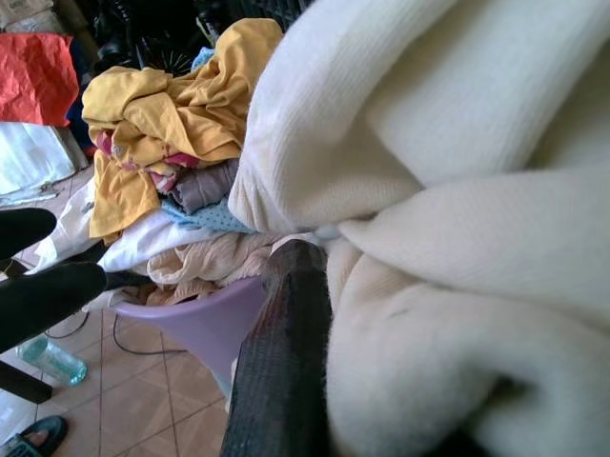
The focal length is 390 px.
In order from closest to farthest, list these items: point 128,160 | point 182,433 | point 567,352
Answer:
point 567,352 < point 128,160 < point 182,433

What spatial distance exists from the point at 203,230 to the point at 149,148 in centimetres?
9.0

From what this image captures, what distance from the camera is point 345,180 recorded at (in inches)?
2.64

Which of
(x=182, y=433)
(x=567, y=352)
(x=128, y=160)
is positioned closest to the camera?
(x=567, y=352)

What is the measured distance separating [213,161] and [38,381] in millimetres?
1185

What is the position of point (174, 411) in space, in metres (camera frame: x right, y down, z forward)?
(-0.328, 0.472, 0.956)

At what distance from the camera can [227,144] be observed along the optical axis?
0.35m

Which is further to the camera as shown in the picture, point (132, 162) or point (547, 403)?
point (132, 162)

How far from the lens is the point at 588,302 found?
5.6 cm

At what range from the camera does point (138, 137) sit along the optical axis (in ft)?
1.18

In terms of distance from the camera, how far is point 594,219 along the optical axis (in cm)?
5.7

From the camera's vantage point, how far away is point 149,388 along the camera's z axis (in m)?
1.02

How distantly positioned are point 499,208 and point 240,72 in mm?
315

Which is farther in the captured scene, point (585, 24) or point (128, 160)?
point (128, 160)

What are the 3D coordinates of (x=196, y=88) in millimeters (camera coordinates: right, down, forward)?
(-97, -121, 340)

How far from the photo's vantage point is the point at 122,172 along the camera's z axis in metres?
0.39

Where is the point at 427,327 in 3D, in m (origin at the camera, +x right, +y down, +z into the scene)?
(0.020, 0.017, 0.062)

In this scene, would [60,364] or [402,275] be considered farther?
[60,364]

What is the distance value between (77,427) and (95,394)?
83mm

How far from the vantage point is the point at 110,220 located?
0.39 metres

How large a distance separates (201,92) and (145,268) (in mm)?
178

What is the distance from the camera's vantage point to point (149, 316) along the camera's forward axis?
14.97 inches

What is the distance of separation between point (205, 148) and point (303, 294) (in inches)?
11.79
